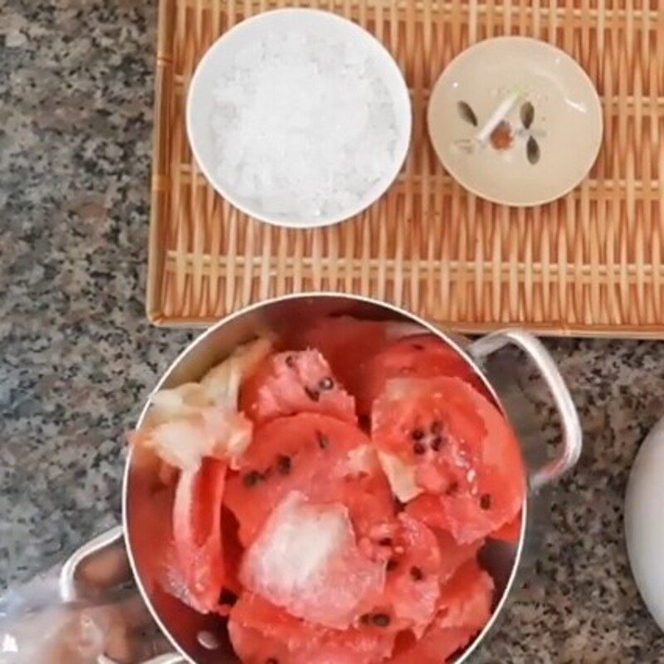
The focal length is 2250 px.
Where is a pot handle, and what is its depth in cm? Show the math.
Pixel: (556, 393)
Endpoints: (510, 329), (571, 467)
Size in the image = √((571 - 510)² + (467 - 329)²) = 151 px
Physical size ≈ 7.0 cm
Distance from the camera = focal length × physical size / size in the image = 2250 × 7.0 / 151 = 104.3 cm
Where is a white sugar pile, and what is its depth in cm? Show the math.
Pixel: (302, 126)
Endpoints: (292, 221), (314, 35)
Size in the image = √((314 - 292)² + (221 - 35)²) = 187 px
Physical size ≈ 9.8 cm
Distance from the camera = focal length × physical size / size in the image = 2250 × 9.8 / 187 = 117.9 cm
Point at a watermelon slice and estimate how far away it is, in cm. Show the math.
Pixel: (451, 454)
Endpoints: (395, 379), (503, 524)
Size in the image = √((503 - 395)² + (524 - 379)²) = 181 px
Physical size ≈ 8.6 cm
Distance from the camera = focal length × physical size / size in the image = 2250 × 8.6 / 181 = 106.9 cm
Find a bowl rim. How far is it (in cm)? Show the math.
Pixel: (399, 148)
Endpoints: (192, 76), (406, 159)
Size in the image = √((406 - 192)² + (159 - 76)²) = 230 px
Physical size ≈ 11.9 cm
Distance from the camera = focal length × physical size / size in the image = 2250 × 11.9 / 230 = 116.4 cm
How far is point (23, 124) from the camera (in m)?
1.182
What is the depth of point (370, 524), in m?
1.071
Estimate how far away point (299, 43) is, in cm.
118.3
